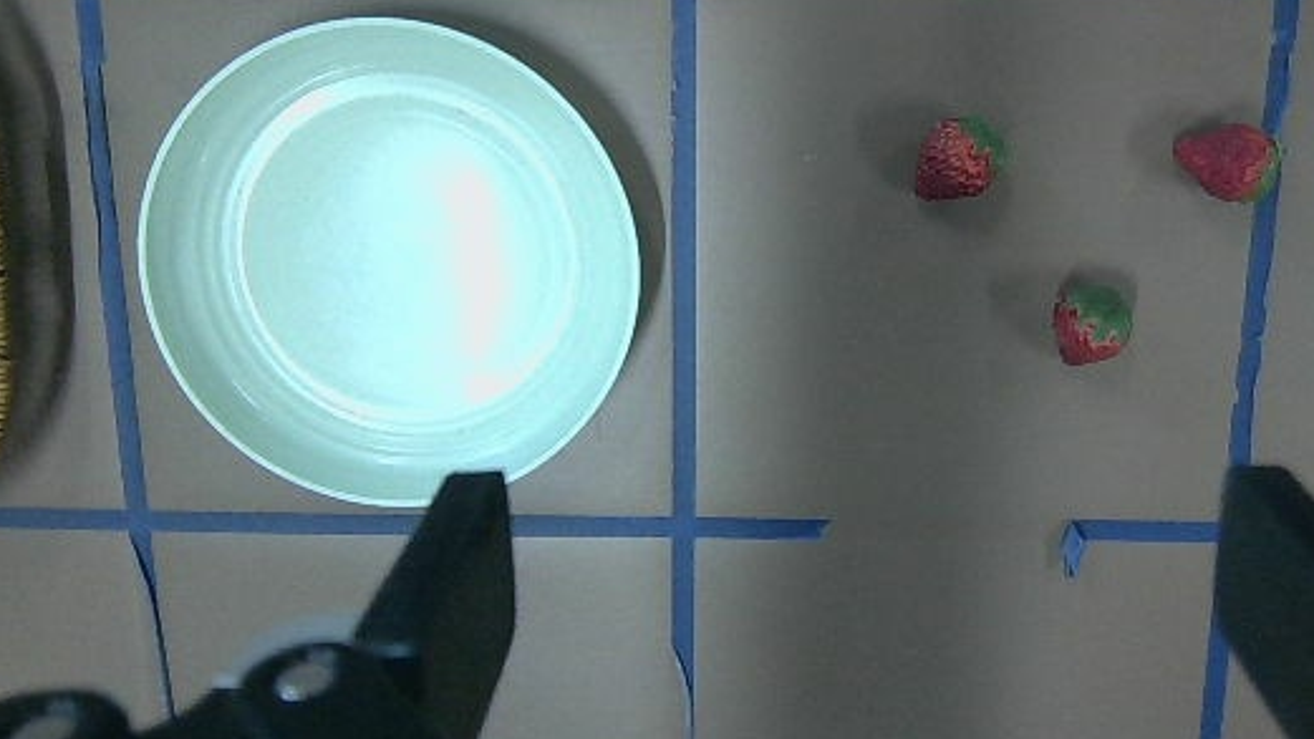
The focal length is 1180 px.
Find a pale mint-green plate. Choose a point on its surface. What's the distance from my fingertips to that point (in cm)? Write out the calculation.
Where the fingertips would meet: at (862, 503), depth ~ 15.9 cm
Pale mint-green plate: at (389, 245), depth ~ 48.4 cm
Forward = object depth - fingertip depth = 48.4 - 15.9 = 32.5 cm
Right of the fingertips ~ -17.0 cm
Down from the fingertips ~ -2.7 cm
Distance = sqrt(forward**2 + right**2 + down**2) = sqrt(32.5**2 + (-17.0)**2 + (-2.7)**2) = 36.8 cm
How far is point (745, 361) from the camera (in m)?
0.50
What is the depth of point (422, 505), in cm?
49.7
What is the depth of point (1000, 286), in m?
0.49
